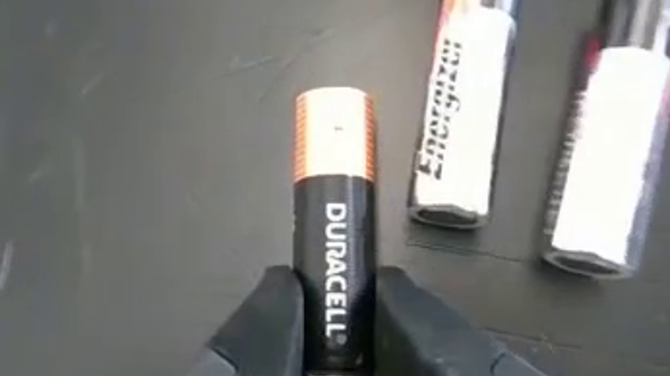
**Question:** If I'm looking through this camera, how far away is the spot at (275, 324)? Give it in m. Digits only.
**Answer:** 0.081

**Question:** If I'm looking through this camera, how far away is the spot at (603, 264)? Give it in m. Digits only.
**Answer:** 0.096

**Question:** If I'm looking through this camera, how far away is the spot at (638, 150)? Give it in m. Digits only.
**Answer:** 0.098

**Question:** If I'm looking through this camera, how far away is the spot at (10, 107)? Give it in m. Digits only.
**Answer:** 0.117

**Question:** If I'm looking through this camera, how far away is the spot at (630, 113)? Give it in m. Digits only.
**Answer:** 0.099

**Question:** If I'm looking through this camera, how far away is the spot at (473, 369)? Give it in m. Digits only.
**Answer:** 0.071

